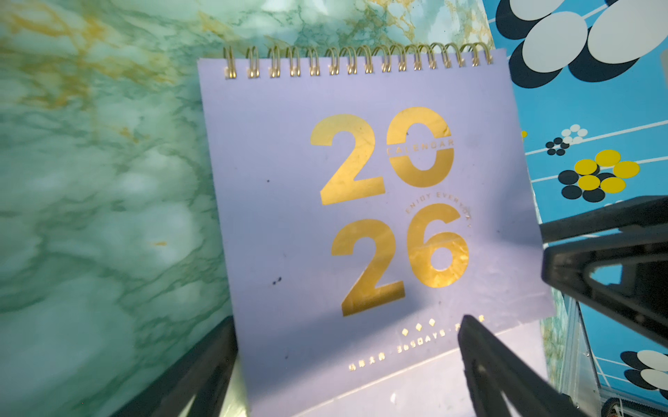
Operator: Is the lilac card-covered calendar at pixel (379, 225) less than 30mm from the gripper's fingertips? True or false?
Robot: False.
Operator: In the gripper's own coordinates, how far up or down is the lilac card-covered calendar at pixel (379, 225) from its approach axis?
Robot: Up: 28mm.
